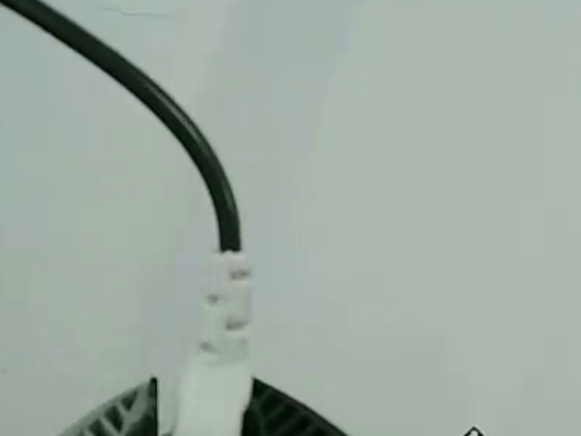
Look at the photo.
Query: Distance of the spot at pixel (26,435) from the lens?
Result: Approx. 59.0 cm
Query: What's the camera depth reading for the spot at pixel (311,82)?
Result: Approx. 58.3 cm
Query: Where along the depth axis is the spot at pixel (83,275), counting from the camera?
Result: Approx. 58.8 cm
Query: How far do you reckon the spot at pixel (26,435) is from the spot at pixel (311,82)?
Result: Approx. 39.3 cm
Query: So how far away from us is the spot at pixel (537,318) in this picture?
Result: Approx. 60.1 cm
